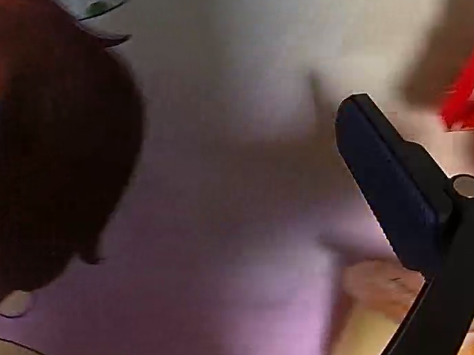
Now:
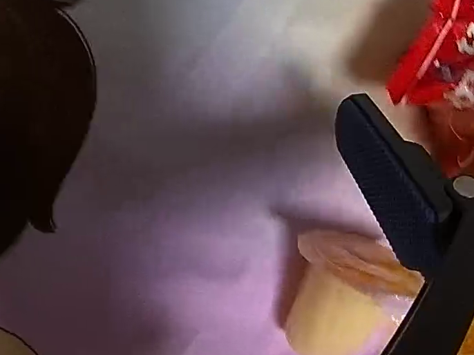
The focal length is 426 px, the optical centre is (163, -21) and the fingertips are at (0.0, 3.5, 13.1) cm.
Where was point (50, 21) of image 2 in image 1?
[98, 59]
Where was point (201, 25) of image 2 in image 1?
[250, 60]
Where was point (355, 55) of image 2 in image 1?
[408, 82]
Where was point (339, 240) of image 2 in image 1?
[385, 272]
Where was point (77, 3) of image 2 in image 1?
[125, 40]
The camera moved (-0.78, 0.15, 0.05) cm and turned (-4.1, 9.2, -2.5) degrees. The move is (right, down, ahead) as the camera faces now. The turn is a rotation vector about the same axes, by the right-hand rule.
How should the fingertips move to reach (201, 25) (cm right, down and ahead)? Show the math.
Match in image 1: (250, 60)
Lens distortion: too large to triangulate
Depth ≈ 14.7 cm
Right of the camera = (x - centre x) * depth / focal length = (201 - 163) * 14.7 / 426 = 1.3 cm
Down from the camera = (y - centre y) * depth / focal length = (25 - (-21)) * 14.7 / 426 = 1.6 cm
Offset = (right, down, depth) - fingertips = (1.3, 1.6, 14.7) - (0.0, 3.5, 13.1) = (1.3, -1.9, 1.6) cm
Between the fingers? no
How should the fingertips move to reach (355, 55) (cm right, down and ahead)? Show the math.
Match in image 1: (408, 82)
Lens distortion: too large to triangulate
Depth ≈ 15.0 cm
Right of the camera ≈ 7.4 cm
Down from the camera ≈ 2.9 cm
Offset = (right, down, depth) - fingertips = (7.4, 2.9, 15.0) - (0.0, 3.5, 13.1) = (7.4, -0.6, 1.9) cm
Between the fingers? no
